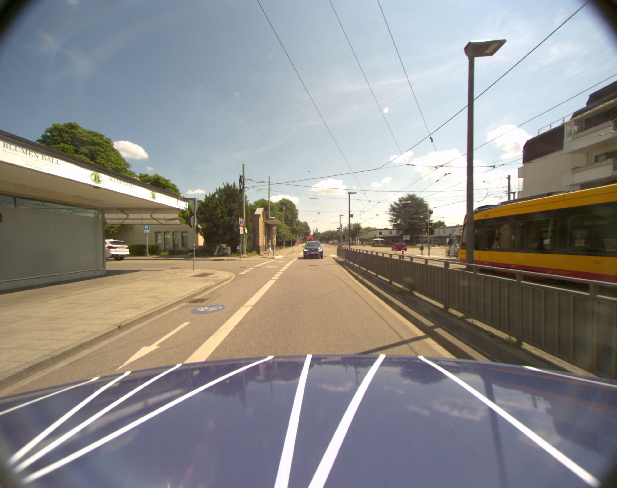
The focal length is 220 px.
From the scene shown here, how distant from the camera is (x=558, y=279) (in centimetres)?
754

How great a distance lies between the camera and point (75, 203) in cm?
777

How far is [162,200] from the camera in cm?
917

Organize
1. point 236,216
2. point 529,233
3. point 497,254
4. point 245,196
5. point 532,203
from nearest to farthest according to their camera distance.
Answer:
1. point 532,203
2. point 497,254
3. point 529,233
4. point 236,216
5. point 245,196

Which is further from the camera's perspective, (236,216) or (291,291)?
(236,216)

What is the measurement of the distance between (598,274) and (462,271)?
672 centimetres

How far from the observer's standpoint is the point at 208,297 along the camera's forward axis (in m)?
6.85

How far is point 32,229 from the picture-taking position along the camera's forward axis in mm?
6585

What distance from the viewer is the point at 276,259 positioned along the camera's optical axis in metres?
20.4

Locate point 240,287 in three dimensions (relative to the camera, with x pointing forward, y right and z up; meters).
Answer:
(8.06, -2.59, -1.54)

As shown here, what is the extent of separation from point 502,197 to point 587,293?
1953 centimetres

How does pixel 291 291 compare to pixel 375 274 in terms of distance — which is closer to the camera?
pixel 291 291

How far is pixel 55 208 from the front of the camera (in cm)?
846

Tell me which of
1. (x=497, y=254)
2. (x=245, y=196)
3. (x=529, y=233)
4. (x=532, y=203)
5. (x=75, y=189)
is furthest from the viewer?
(x=245, y=196)

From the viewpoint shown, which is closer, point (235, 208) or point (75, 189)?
point (75, 189)

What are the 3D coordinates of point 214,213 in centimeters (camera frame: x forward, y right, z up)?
(1890, -827, 290)

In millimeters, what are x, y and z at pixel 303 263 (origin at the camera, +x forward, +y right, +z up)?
(16168, -453, -1259)

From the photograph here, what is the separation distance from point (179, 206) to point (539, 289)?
15.0m

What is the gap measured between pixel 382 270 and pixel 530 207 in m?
6.65

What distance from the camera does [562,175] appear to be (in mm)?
18509

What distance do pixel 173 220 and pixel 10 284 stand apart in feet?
18.6

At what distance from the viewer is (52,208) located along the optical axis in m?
8.46

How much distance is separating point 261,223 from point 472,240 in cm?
2273
